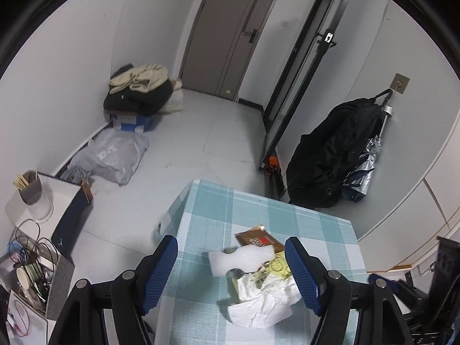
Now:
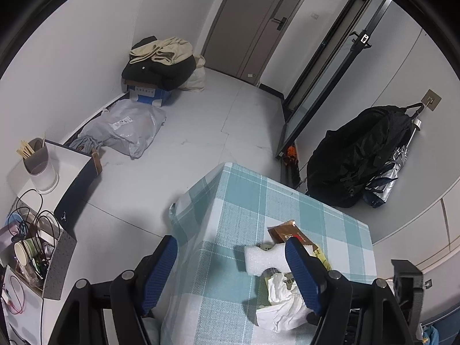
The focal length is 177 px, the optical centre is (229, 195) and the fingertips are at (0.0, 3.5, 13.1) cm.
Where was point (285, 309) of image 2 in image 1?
[257, 306]
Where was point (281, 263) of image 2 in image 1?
[242, 263]
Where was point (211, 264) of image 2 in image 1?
[181, 269]
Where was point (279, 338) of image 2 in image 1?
[256, 335]
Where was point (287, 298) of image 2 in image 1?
[257, 296]
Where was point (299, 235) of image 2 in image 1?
[266, 238]
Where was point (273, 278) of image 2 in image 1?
[242, 278]
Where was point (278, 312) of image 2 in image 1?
[250, 309]
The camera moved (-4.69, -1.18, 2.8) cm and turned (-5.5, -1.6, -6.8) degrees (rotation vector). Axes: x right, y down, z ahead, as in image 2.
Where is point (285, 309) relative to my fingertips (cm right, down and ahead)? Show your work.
Same point in image 1: (257, 306)
Lens distortion: too large to triangulate
Estimated depth ≈ 17.8 cm
Right of the camera ≈ 7.0 cm
Down from the camera ≈ 14.1 cm
From the fingertips = (right, down, depth) - fingertips = (7.0, 14.1, 17.8) - (0.0, 3.5, 13.1) = (7.0, 10.6, 4.7) cm
Between the fingers? no
